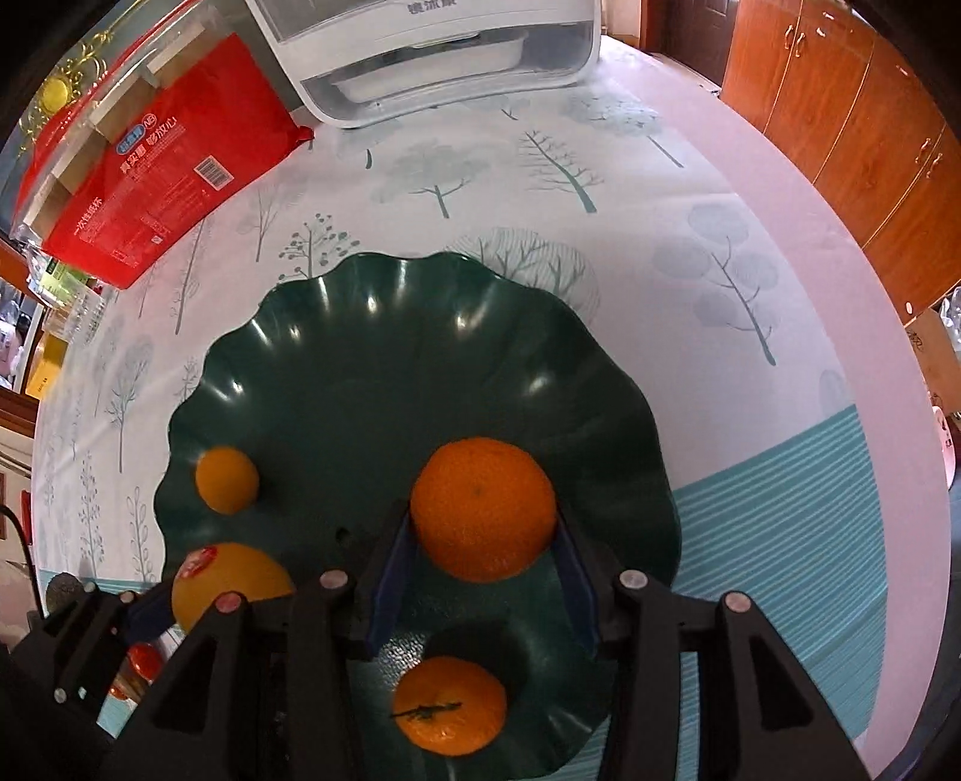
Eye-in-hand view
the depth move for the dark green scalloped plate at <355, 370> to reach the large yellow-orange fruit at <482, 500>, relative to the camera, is closer
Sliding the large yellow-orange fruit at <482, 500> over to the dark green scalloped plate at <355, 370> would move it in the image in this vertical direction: up.
